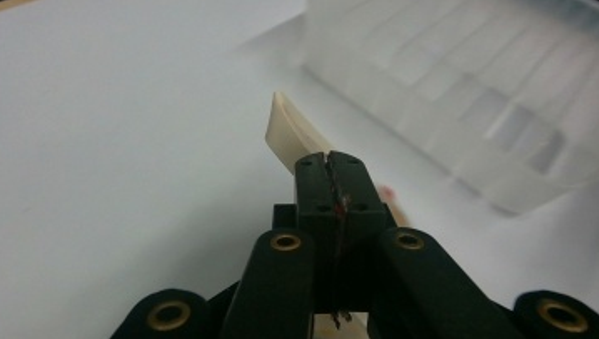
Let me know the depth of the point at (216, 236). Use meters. 0.217
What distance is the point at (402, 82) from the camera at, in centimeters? 24.2
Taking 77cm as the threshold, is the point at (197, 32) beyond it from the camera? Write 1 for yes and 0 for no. 0
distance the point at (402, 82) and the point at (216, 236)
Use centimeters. 15.6
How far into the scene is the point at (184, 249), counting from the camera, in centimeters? 21.0
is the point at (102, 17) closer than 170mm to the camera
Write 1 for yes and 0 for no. 0
